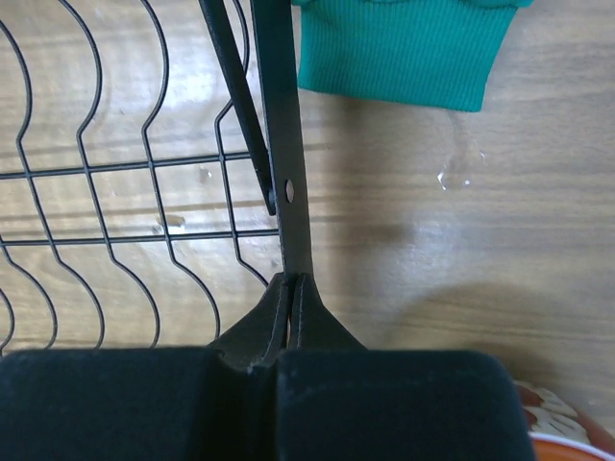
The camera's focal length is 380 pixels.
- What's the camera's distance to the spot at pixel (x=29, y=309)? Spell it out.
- Twenty-five centimetres.
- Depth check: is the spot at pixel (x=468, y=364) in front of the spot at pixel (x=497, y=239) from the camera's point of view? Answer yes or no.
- Yes.
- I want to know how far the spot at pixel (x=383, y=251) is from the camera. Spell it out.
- Nineteen centimetres.
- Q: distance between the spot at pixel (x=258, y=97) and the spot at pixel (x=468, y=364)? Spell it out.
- Seventeen centimetres.
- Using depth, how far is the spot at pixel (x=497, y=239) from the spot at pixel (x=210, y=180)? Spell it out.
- Fourteen centimetres.
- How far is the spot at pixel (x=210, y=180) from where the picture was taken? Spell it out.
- Twenty centimetres.
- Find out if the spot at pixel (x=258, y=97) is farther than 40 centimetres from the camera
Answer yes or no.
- No.
